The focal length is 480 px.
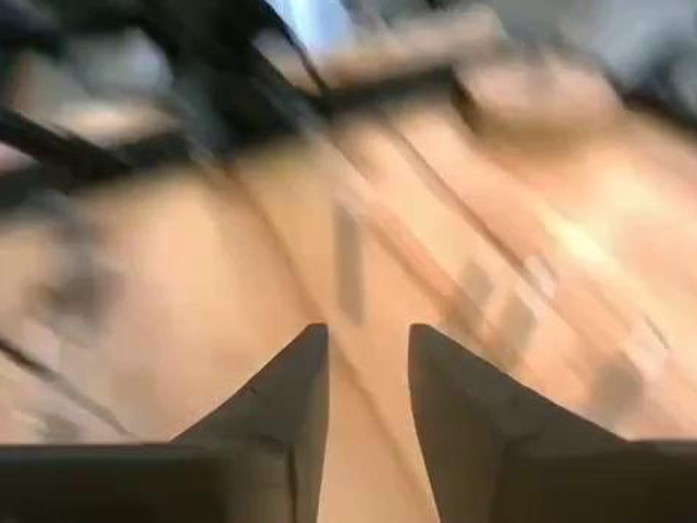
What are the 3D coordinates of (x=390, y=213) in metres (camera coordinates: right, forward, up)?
(0.034, 0.391, 0.038)

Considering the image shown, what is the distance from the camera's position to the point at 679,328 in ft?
0.997

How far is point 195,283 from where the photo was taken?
34.4cm

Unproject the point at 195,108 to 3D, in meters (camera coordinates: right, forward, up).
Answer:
(-0.154, 0.478, 0.154)

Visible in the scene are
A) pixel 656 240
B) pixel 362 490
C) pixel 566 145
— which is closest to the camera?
pixel 362 490

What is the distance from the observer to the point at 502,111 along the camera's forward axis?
0.444 m

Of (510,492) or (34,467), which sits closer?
(34,467)

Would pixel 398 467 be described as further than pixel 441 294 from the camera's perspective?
No

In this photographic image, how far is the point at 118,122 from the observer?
509 millimetres

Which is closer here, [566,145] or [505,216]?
[505,216]

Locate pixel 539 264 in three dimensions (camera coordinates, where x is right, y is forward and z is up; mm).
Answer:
(134, 346, -2)

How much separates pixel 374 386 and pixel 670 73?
474 millimetres

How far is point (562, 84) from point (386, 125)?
0.172m

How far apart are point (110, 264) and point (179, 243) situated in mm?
53

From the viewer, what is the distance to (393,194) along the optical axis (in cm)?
41.0

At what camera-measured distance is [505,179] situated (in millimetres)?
420

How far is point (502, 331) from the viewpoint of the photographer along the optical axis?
307 mm

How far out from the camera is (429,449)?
92 millimetres

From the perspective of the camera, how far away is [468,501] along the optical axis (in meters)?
0.075

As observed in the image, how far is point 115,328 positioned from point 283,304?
0.114 meters

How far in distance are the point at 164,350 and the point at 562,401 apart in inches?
9.39

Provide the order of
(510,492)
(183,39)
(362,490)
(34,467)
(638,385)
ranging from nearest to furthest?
(34,467) → (510,492) → (362,490) → (638,385) → (183,39)

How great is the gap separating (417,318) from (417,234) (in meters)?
0.081
